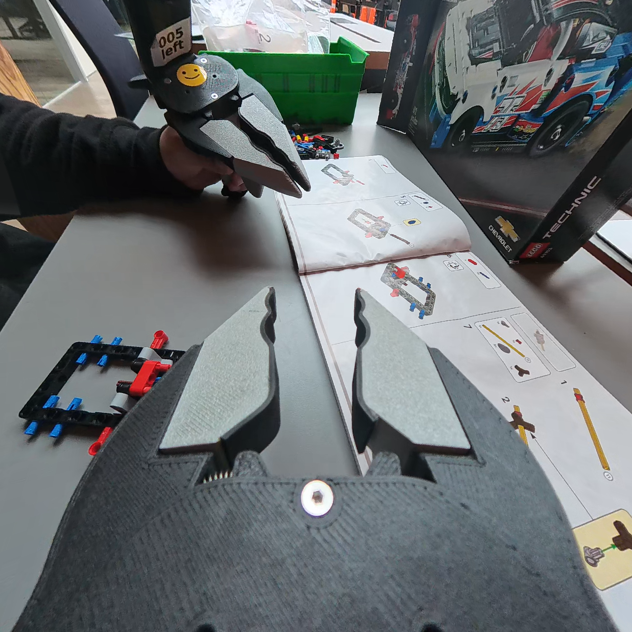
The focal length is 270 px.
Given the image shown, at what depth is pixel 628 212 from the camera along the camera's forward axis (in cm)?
25.2

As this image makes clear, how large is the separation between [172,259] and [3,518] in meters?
0.212

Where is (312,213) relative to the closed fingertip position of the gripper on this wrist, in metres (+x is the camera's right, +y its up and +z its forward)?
(-0.004, 0.113, 0.175)

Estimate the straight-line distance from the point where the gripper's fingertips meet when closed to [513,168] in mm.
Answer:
279

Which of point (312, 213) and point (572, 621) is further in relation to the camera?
point (312, 213)

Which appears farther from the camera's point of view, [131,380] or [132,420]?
[131,380]

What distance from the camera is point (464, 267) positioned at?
271 millimetres

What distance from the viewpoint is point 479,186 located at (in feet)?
1.074

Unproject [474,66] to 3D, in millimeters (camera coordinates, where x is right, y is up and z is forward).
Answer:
(196, 309, 329)

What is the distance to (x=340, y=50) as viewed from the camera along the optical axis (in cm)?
57.4

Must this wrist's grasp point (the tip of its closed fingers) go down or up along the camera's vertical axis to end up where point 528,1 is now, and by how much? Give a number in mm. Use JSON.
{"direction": "up", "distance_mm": 289}

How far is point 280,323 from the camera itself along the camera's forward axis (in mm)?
227

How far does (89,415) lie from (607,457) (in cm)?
32.7

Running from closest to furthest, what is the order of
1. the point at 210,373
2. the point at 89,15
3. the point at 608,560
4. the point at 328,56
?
the point at 210,373
the point at 608,560
the point at 328,56
the point at 89,15

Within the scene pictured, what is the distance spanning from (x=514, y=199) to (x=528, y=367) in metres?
0.183

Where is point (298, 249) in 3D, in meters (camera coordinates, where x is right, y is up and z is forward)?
(-0.017, 0.067, 0.268)

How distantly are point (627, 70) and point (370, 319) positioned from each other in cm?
26.8

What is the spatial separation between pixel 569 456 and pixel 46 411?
1.081 ft

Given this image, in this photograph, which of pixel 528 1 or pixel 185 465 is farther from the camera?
pixel 528 1

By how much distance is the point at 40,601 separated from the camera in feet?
0.134

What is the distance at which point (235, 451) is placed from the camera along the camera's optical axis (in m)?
0.065

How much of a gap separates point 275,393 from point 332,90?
1.960 feet

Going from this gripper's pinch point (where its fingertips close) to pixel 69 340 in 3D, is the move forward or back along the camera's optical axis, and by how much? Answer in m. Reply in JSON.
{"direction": "forward", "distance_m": 0.056}

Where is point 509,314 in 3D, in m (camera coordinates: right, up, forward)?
(0.173, 0.002, 0.237)

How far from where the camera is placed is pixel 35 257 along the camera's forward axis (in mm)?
281

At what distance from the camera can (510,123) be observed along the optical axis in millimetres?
280

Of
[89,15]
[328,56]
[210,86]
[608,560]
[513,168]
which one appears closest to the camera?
[608,560]
